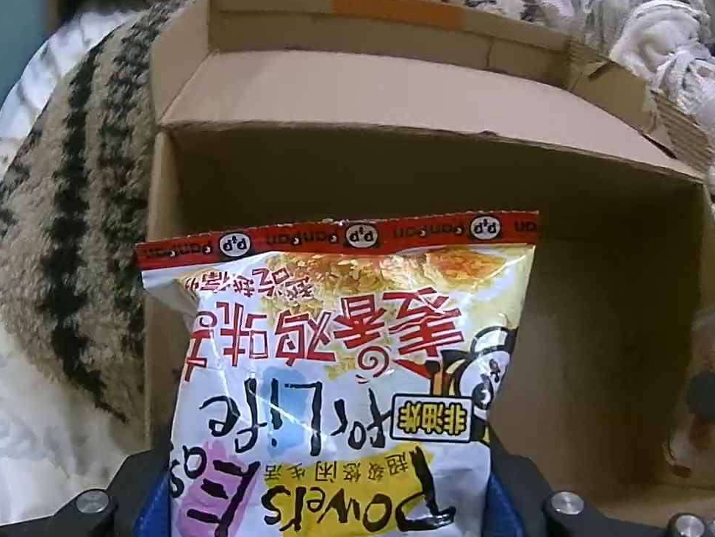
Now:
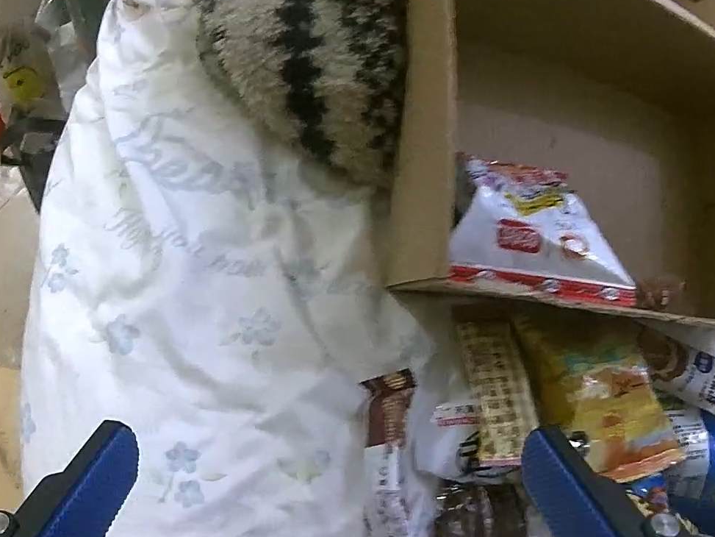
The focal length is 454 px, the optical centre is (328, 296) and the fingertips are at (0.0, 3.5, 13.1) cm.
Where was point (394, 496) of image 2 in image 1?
out of view
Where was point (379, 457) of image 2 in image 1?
out of view
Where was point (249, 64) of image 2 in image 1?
[24, 332]
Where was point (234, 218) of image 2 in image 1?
[56, 487]
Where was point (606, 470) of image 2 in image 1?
out of view
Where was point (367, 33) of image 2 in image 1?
[131, 280]
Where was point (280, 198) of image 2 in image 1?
[92, 466]
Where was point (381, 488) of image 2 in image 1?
out of view
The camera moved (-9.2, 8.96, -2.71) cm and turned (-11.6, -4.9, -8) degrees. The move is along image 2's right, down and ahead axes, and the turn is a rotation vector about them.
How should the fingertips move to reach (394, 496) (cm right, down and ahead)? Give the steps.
Match in image 1: out of view, so can't triangulate
Depth by eye ≈ 18.4 cm
Right of the camera ≈ 2.9 cm
Down from the camera ≈ 8.8 cm
Offset = (right, down, depth) - fingertips = (2.9, 8.8, 18.4) - (0.0, 3.5, 13.1) = (2.9, 5.3, 5.3) cm
Would the fingertips close on that exact spot? no
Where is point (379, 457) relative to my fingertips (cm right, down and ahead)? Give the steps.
Match in image 1: out of view, so can't triangulate
Depth by eye ≈ 19.5 cm
Right of the camera ≈ 2.3 cm
Down from the camera ≈ 7.2 cm
Offset = (right, down, depth) - fingertips = (2.3, 7.2, 19.5) - (0.0, 3.5, 13.1) = (2.3, 3.7, 6.4) cm
Would the fingertips close on that exact spot? no
